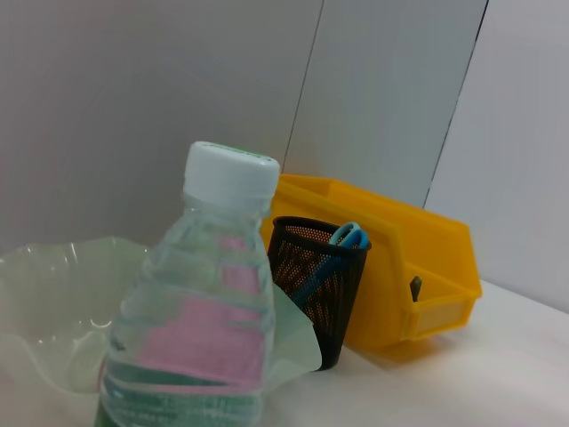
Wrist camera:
- Pixel 115,283 to pixel 298,310, how far?
a) 0.072 metres b) 0.145 metres
- b) 0.145 metres
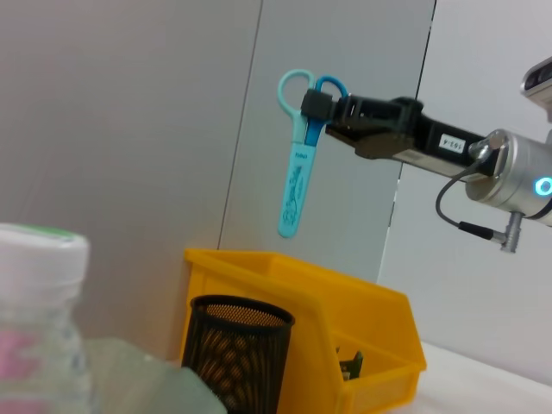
- Pixel 229,24 to pixel 421,205, how far?
a) 0.890 metres b) 0.136 metres c) 0.476 metres d) 0.255 metres
- c) 0.476 metres
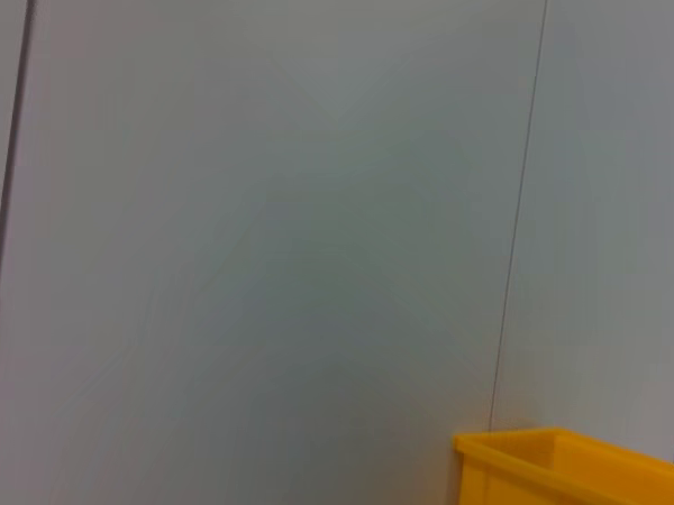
- Pixel 616,343 to pixel 60,217, how far?
a) 0.583 metres b) 1.665 metres c) 0.345 metres d) 0.985 metres
- a) 0.583 metres
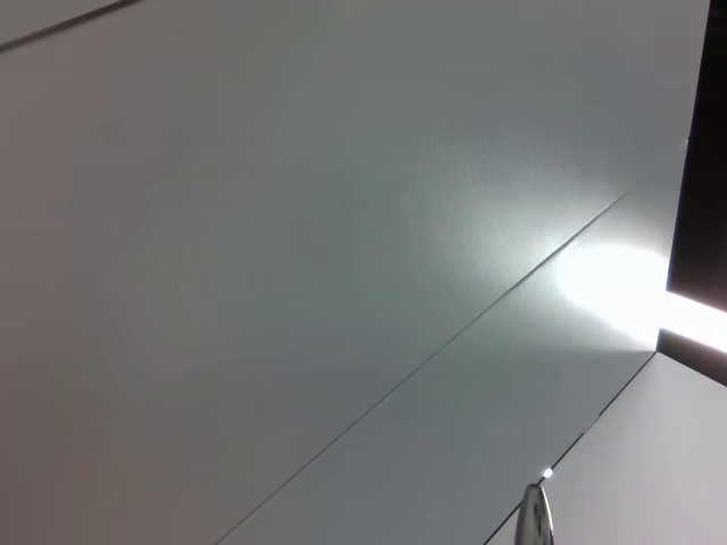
- Pixel 34,189 to pixel 429,352, how far?
a) 0.415 metres b) 0.243 metres c) 0.709 metres d) 0.143 metres
- a) 0.415 metres
